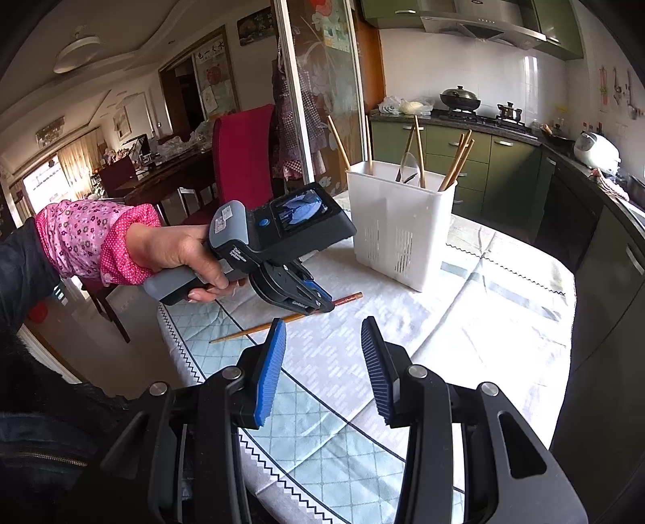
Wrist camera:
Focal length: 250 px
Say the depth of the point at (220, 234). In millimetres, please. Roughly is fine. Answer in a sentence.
The camera is separated from the point at (220, 234) by 198 mm.

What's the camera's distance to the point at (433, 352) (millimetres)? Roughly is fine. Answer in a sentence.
The photo places the point at (433, 352) at a depth of 264 mm.

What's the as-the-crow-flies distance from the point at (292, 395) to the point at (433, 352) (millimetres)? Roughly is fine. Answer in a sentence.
The 3D distance between the point at (292, 395) and the point at (433, 352) comes to 173 mm.

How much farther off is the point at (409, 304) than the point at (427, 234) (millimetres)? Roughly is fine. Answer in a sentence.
Seen from the camera, the point at (409, 304) lies further off than the point at (427, 234) by about 52 mm.

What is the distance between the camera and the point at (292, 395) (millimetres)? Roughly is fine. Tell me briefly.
The depth of the point at (292, 395) is 250 mm.

